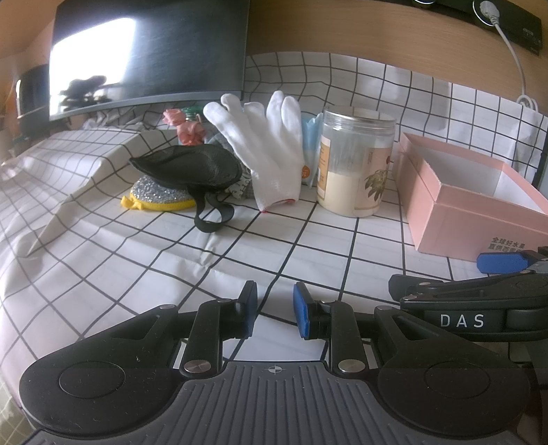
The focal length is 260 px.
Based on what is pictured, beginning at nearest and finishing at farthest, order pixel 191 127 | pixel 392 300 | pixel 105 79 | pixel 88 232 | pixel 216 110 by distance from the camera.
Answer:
pixel 392 300 → pixel 88 232 → pixel 216 110 → pixel 191 127 → pixel 105 79

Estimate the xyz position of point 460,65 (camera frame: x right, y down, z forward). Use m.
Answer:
(0.337, -0.289, 0.321)

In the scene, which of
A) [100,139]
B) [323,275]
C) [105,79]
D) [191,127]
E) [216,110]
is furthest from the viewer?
[105,79]

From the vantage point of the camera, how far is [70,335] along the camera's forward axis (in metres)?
0.13

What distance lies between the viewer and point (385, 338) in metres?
0.07

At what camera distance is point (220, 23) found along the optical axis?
329mm

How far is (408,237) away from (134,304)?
249 millimetres

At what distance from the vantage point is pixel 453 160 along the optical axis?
13.00 inches

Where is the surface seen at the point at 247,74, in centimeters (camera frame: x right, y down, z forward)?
(-5.4, -29.8, 46.9)

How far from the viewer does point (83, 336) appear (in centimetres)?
13.2

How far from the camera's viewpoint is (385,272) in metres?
0.20

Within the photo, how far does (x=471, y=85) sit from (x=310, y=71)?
1.014ft

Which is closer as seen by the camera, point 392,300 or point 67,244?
point 392,300

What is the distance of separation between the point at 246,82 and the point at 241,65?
0.14 m

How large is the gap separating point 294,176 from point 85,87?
2.065ft

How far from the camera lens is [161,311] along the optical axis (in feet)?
0.28

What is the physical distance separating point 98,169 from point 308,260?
12.39 inches

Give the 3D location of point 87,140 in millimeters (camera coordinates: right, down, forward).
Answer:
(-363, -163, 400)

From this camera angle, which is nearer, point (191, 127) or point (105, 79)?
point (191, 127)

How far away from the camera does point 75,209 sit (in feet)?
0.87

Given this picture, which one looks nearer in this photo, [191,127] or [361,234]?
[361,234]

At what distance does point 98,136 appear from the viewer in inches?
15.91

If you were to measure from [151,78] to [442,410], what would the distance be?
0.57m
